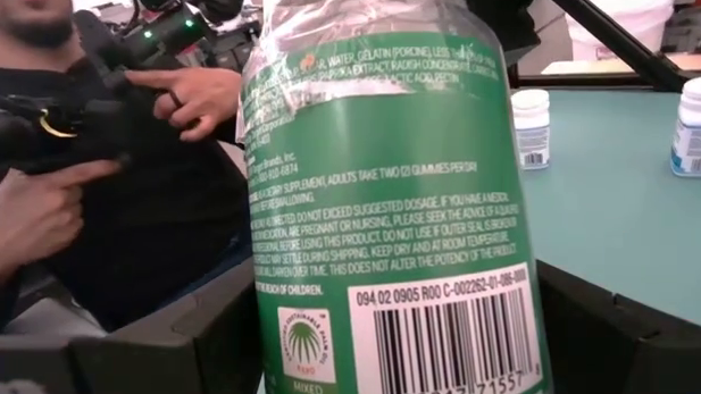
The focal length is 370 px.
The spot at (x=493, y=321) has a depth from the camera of 2.5 inches.
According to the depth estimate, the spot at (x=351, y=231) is 2.5 inches from the camera.
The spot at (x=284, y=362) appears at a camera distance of 2.7 inches.
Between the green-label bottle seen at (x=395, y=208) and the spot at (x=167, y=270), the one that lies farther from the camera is the spot at (x=167, y=270).
